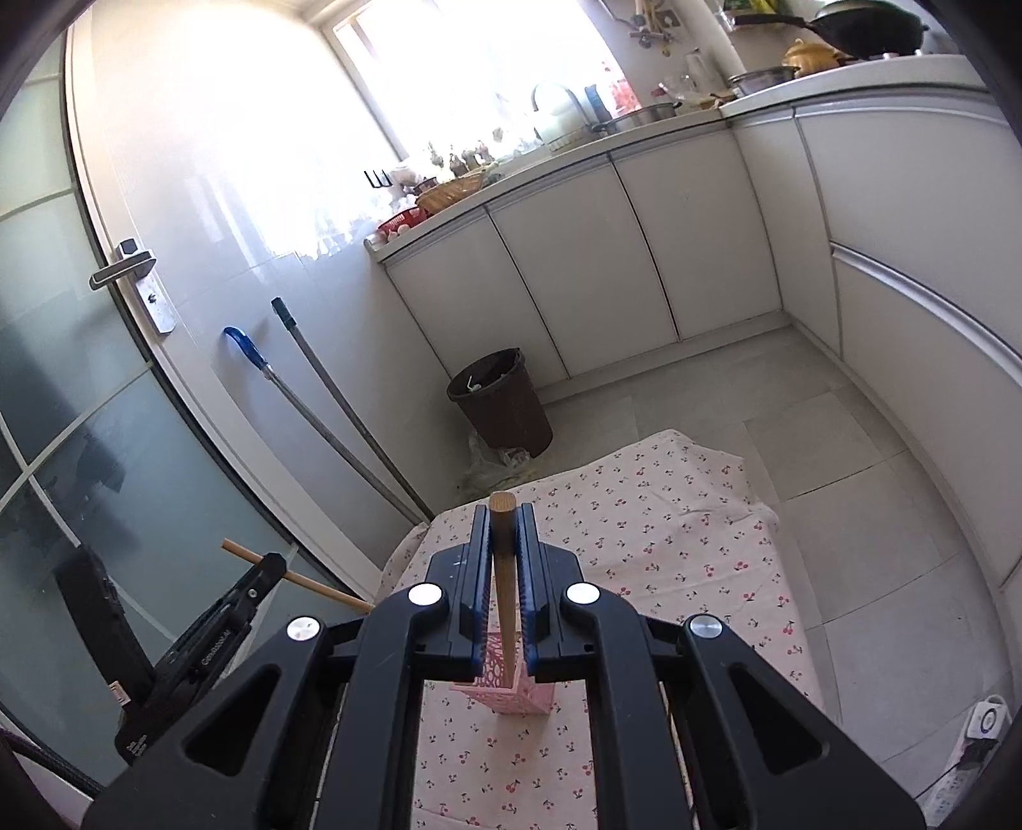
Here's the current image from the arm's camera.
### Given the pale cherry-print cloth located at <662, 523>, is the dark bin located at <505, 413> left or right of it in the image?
Left

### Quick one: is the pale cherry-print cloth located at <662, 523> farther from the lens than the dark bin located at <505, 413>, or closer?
Closer

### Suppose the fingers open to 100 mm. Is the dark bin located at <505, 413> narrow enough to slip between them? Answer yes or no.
No

